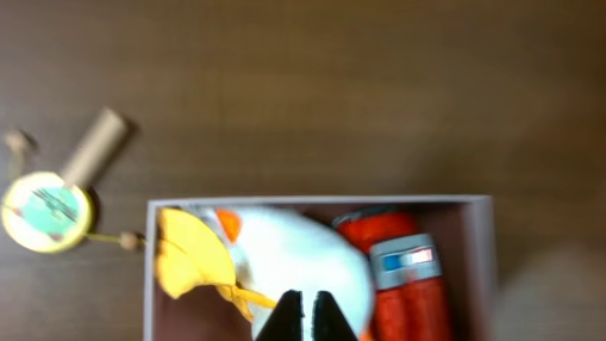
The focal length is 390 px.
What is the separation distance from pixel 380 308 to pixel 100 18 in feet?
0.93

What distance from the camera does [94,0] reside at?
0.943 ft

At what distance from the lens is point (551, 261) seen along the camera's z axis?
1.131 ft

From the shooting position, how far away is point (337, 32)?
1.073 ft

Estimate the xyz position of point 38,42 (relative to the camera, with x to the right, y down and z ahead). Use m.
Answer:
(-0.187, -0.091, 0.276)

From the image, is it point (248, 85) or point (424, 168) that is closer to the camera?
point (248, 85)

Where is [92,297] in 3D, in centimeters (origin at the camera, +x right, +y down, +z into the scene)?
(-14.2, 8.6, 26.2)

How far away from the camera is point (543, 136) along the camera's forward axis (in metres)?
0.36

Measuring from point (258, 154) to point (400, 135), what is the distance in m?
0.12

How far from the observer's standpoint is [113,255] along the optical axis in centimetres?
26.9

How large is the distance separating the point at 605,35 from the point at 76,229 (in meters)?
0.52

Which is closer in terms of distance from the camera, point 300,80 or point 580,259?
point 300,80

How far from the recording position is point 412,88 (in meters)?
0.34

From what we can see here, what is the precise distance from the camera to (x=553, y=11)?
38.3 centimetres

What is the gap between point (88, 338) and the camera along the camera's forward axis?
259mm

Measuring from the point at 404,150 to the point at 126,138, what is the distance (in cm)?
21.7

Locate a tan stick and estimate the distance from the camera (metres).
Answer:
(97, 148), 0.260 metres
